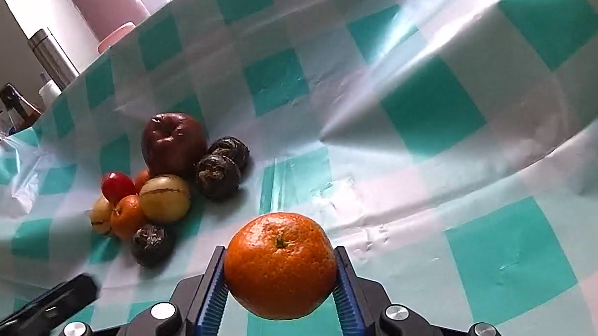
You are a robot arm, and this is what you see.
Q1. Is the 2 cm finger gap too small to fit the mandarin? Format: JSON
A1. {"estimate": true}

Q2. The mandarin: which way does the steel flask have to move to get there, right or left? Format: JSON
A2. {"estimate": "right"}

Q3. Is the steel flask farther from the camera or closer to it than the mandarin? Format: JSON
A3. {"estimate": "farther"}

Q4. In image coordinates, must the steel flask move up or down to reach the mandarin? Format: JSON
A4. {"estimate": "down"}

